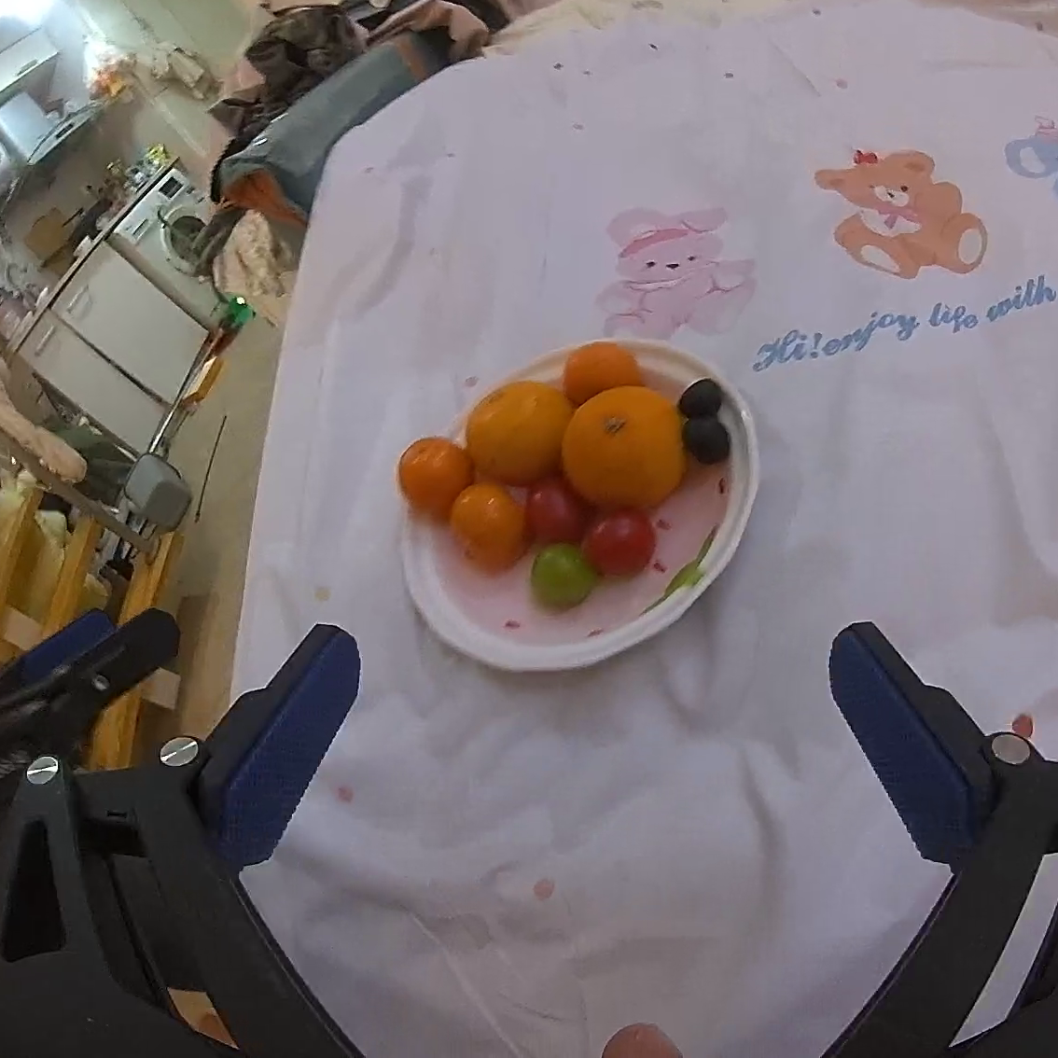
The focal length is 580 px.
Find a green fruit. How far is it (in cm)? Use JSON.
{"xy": [562, 576], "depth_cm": 26.6}
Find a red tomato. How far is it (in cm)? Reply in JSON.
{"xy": [619, 546], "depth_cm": 26.4}
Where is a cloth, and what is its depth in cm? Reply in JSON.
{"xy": [1054, 445], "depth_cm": 20.0}
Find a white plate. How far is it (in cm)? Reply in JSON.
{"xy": [464, 601], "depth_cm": 28.9}
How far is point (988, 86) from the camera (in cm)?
33.3
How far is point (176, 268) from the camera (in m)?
2.066
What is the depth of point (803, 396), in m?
0.278
